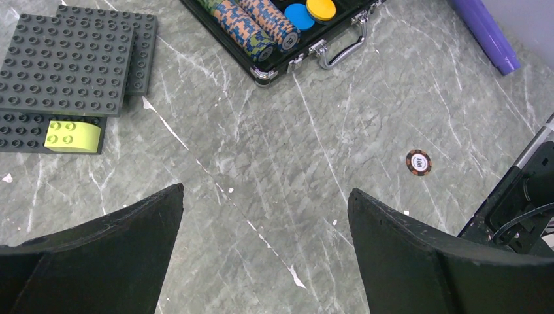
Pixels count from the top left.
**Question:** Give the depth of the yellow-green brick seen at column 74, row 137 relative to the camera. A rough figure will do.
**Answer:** The depth is 13 in.

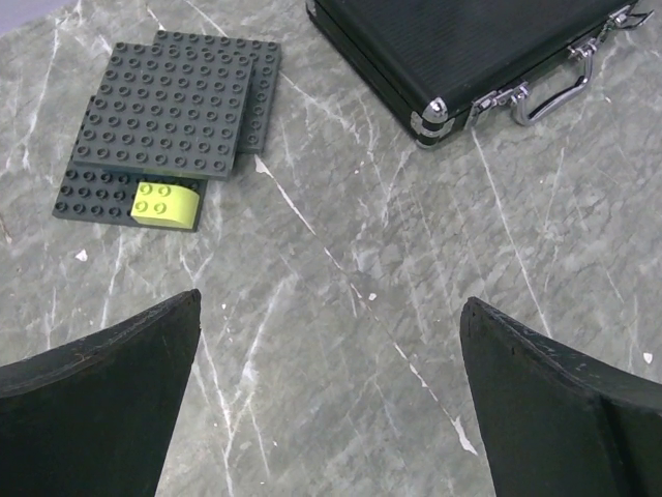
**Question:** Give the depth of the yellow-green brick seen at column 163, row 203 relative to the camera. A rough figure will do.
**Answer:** The depth is 15 in.

